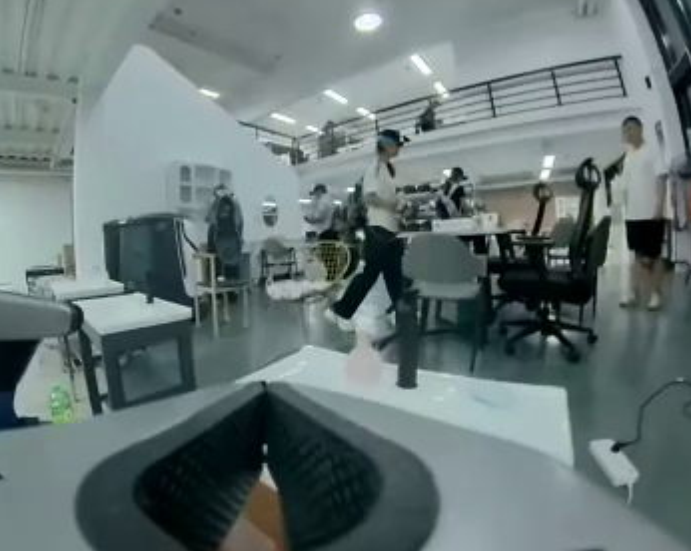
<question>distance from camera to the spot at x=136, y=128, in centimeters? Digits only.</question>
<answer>286.8</answer>
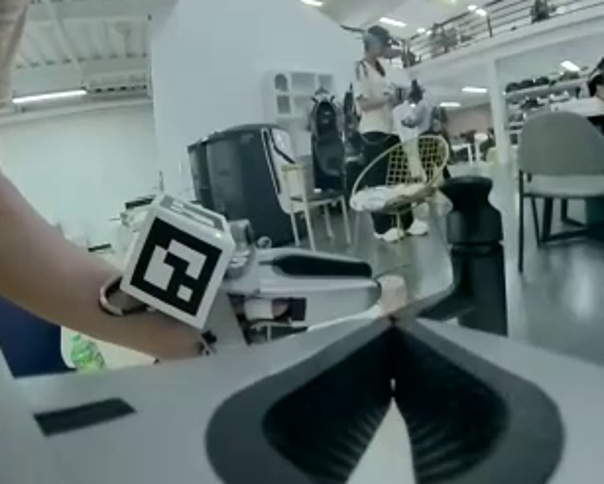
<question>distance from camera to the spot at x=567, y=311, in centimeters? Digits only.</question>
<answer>88.4</answer>
